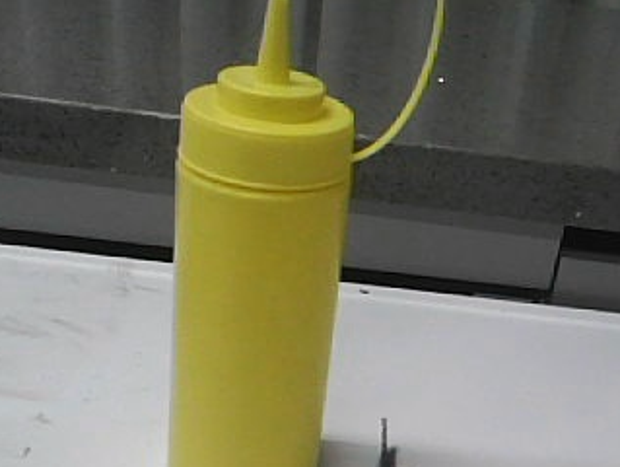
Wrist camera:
Query: what depth is the spot at pixel (584, 257) at
A) 13 centimetres B) 126 centimetres C) 28 centimetres D) 59 centimetres
Result: D)
Query: Length of the straight line joining the spot at pixel (284, 403) and the spot at pixel (185, 104)?
A) 3 centimetres B) 6 centimetres C) 11 centimetres D) 2 centimetres
Result: C)
Query: Depth to the spot at pixel (179, 347), please.
A) 37 centimetres B) 23 centimetres
Result: A)
Query: Can you tell if the spot at pixel (166, 197) is closer to the camera than the spot at pixel (185, 104)?
A) Yes B) No
Result: B)
Query: Please compare the spot at pixel (372, 211) and the spot at pixel (284, 403) and say which is nearer to the camera.
A) the spot at pixel (284, 403) B) the spot at pixel (372, 211)
Result: A)
